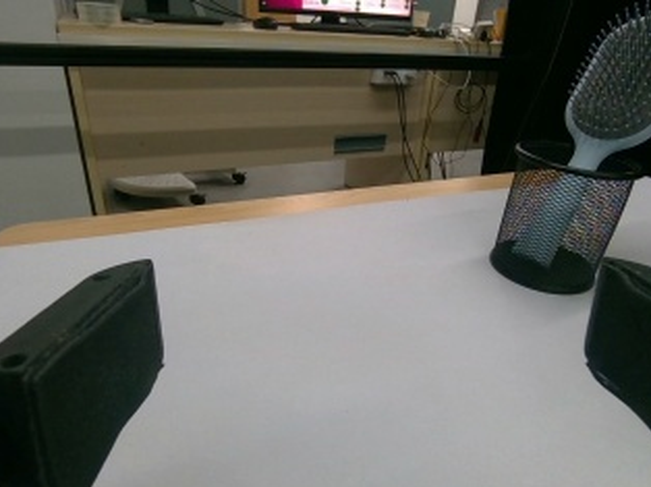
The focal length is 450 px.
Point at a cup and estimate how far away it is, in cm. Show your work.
Position in the image: (567, 202)
Opposite edges: (544, 291), (576, 171)
Size in the image = √((576 − 544)² + (291 − 171)²) = 124 px
Actual size ≈ 9.4 cm
Depth = focal length × actual size ÷ size in the image = 450 × 9.4 ÷ 124 = 34.1 cm
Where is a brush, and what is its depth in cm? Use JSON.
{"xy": [639, 69], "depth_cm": 34.0}
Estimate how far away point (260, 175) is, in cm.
235.7
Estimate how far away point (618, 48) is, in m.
0.35
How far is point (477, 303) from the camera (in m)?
0.33
